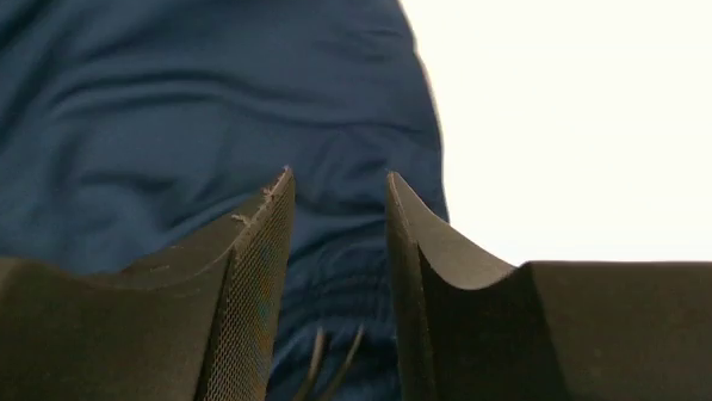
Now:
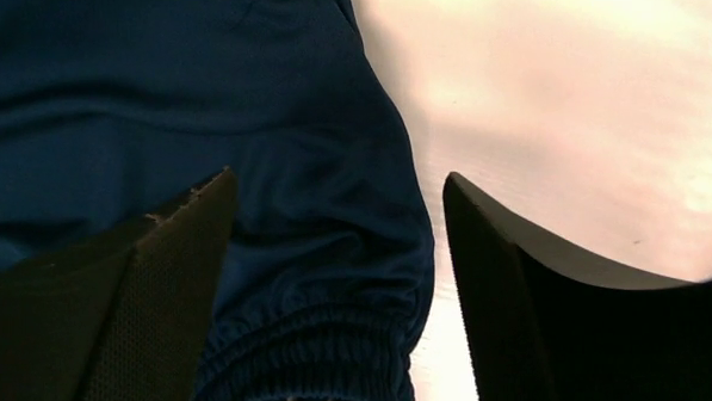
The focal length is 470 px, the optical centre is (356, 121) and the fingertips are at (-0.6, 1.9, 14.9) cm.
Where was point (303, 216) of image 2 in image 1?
[353, 198]
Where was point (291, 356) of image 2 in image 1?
[327, 307]
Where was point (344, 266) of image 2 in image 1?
[378, 241]
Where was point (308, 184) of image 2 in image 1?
[361, 172]
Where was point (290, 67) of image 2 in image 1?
[373, 81]
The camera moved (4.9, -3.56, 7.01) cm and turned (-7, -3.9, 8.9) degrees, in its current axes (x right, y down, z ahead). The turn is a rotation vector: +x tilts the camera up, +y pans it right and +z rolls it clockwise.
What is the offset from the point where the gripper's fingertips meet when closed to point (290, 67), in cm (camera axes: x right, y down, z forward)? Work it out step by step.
Same point in image 1: (373, 81)
Lens distortion: small
Without the rotation = (373, 81) rotated by (7, 3.9, -8.9) degrees = (395, 17)
Disparity in x = 395 − 290 = 105 px
Pixels from centre = 395 − 356 = 39 px
Depth = (focal length × move right − pixels from centre × move ahead) / disparity = (470 × 4.9 − 39 × 7.01) / 105 = (2303 − 273.39) / 105 = 2029.61 / 105 = 19.3 cm
Right of the camera = (x − centre x) × depth / focal length = (290 − 356) × 19.3 / 470 = -2.7 cm
Down from the camera = (y − centre y) × depth / focal length = (67 − 121) × 19.3 / 470 = -2.2 cm
From the fingertips = (right, down, depth) − fingertips = (-2.7, -2.2, 19.3) − (-0.6, 1.9, 14.9) = (-2.1, -4.1, 4.4) cm
Would closing now pinch that exact spot? no
